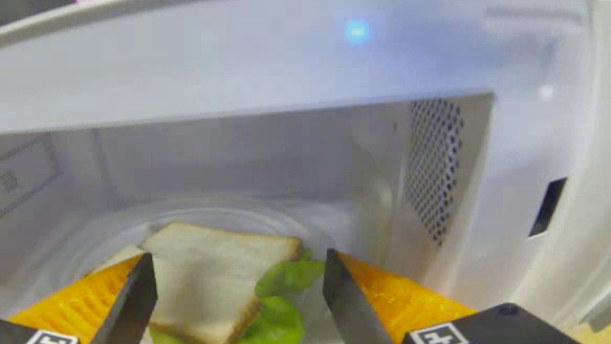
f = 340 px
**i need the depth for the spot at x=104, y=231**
Roughly 28.6 centimetres.

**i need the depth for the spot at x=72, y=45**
Roughly 5.5 centimetres.

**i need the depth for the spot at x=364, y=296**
Roughly 11.3 centimetres.

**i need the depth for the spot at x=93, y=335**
Roughly 7.4 centimetres.

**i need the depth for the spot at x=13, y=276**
Roughly 18.6 centimetres.

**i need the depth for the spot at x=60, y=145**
Roughly 28.2 centimetres.

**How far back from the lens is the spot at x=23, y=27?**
Roughly 5.1 centimetres.

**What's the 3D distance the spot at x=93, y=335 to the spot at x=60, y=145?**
Roughly 29.7 centimetres.

